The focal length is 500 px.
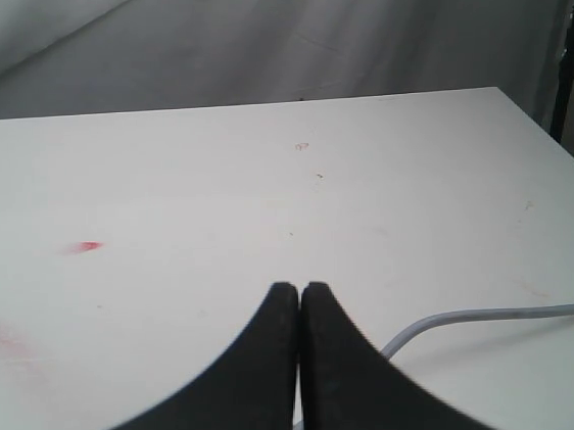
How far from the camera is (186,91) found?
935 millimetres

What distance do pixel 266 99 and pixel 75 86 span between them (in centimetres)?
34.3

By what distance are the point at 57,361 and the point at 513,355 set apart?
0.286m

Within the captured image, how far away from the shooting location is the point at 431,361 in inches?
12.43

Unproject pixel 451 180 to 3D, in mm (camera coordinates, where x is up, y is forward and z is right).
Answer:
(34, 485, 159)

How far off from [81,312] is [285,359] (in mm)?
317

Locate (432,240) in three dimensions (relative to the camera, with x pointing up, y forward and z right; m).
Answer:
(-0.021, 0.411, 0.119)

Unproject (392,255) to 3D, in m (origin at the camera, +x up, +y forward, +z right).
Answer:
(-0.032, 0.397, 0.083)

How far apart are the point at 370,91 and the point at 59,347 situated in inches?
30.45

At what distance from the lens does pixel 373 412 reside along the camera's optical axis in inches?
2.52

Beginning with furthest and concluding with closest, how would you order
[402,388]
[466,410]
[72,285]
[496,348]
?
[72,285] → [496,348] → [466,410] → [402,388]

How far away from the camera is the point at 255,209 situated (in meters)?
0.458

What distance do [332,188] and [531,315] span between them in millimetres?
208

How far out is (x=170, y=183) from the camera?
0.502 m

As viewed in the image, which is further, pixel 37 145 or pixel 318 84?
pixel 318 84

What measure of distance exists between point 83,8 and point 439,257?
73.9 centimetres

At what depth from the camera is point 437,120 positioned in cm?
59.7

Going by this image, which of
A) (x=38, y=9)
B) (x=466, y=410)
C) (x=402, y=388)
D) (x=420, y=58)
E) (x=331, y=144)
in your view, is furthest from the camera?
(x=420, y=58)

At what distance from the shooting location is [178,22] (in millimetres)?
868

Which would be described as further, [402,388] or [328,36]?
[328,36]

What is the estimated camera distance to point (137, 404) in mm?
297

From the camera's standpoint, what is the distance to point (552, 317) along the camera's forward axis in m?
0.341

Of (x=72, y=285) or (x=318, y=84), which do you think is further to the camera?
(x=318, y=84)
